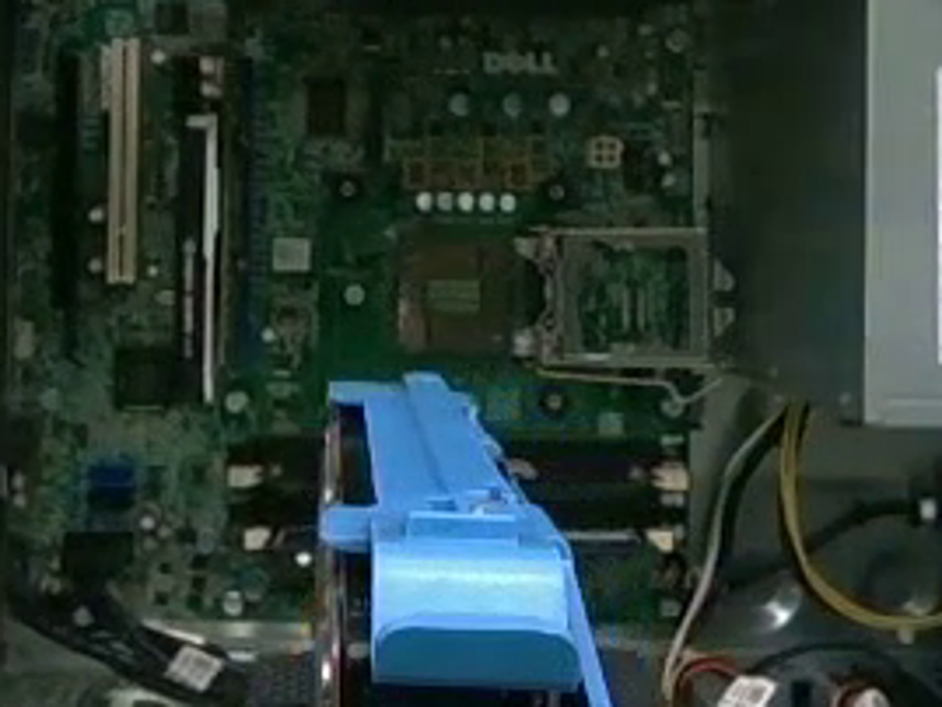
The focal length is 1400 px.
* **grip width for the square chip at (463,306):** 5cm
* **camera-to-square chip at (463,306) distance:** 50cm
